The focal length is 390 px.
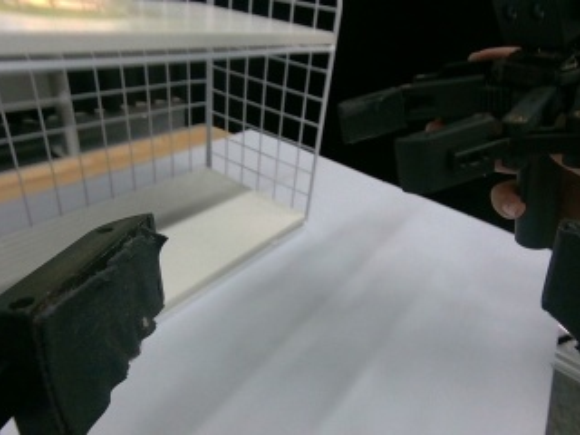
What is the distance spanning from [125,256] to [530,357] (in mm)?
348

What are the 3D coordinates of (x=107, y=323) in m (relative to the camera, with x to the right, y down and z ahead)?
(-0.029, 0.017, 0.066)

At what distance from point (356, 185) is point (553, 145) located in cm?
40.0

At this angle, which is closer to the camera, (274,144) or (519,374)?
(519,374)

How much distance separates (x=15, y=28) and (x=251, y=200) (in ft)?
0.964

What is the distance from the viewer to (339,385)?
27.2 cm

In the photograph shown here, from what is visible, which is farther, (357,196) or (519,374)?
(357,196)

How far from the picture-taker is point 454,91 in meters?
0.216

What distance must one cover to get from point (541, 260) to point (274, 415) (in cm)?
36.6

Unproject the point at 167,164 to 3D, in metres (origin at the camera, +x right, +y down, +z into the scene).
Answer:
(-0.156, -0.069, 0.517)

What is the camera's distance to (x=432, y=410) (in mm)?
262

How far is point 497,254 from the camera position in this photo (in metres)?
0.439

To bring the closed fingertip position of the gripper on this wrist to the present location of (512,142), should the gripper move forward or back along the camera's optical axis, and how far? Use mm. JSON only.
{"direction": "forward", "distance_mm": 39}

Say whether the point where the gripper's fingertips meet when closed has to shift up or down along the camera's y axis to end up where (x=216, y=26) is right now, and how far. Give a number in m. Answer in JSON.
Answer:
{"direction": "up", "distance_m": 0.139}

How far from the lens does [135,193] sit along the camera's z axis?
0.425 metres

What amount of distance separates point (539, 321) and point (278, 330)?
0.245 m

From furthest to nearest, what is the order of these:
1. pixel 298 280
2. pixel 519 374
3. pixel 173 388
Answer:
pixel 298 280 → pixel 519 374 → pixel 173 388

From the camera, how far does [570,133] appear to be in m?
0.147

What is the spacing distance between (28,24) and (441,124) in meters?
0.213

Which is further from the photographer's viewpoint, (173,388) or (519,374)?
(519,374)

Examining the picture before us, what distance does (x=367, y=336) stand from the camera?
0.314 m

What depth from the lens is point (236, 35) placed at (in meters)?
0.255

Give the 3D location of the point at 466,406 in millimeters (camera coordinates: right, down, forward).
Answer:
(124, 133, 267)

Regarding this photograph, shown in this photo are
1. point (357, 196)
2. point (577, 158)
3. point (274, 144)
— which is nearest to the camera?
point (577, 158)

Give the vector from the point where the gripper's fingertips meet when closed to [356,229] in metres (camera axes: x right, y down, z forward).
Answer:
(0.059, 0.006, 0.336)

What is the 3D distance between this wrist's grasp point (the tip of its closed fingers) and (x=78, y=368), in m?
0.073

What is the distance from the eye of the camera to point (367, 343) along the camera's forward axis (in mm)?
307
